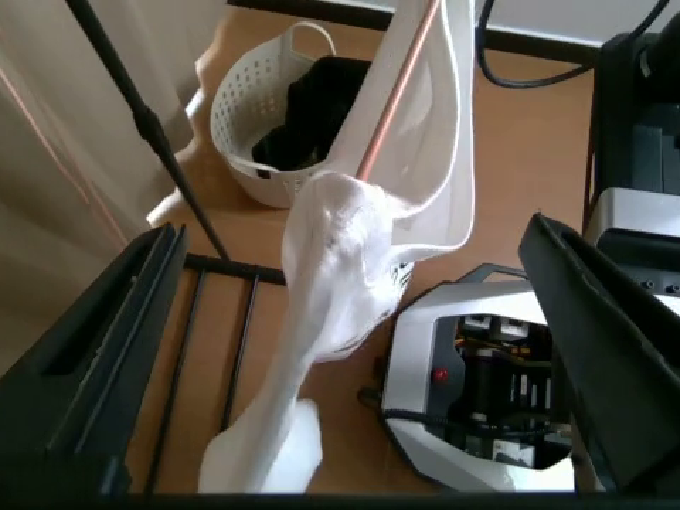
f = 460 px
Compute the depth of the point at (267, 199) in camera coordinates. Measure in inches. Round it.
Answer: 56
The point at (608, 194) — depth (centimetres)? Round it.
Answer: 51
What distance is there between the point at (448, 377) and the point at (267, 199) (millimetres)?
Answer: 741
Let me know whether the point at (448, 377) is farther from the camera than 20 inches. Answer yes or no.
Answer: Yes.
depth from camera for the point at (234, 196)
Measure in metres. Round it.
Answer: 1.48
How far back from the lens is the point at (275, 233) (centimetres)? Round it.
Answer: 144
